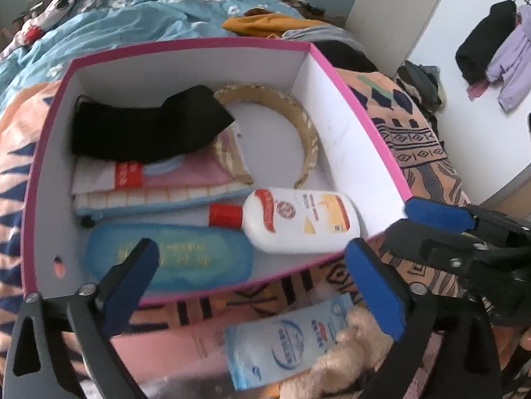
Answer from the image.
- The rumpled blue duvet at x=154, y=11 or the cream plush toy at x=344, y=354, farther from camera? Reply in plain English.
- In terms of distance to the camera, between the rumpled blue duvet at x=154, y=11 and the cream plush toy at x=344, y=354 the larger belongs to the rumpled blue duvet.
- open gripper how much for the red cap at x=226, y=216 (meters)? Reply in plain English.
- The estimated width of the red cap at x=226, y=216 is 0.021 meters.
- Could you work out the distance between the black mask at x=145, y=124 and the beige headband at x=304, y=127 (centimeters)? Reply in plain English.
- In the real scene, the black mask at x=145, y=124 and the beige headband at x=304, y=127 are separated by 19.7 centimeters, point to point.
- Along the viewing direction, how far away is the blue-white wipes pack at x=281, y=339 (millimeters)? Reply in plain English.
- The estimated depth of the blue-white wipes pack at x=281, y=339 from the camera is 158 millimeters.
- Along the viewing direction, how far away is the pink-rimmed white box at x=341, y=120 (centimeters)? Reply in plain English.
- The pink-rimmed white box at x=341, y=120 has a depth from the camera of 23.9 centimeters.
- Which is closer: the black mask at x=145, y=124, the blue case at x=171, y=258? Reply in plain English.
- When the black mask at x=145, y=124 and the blue case at x=171, y=258 are compared by distance to the camera, the closer is the blue case.
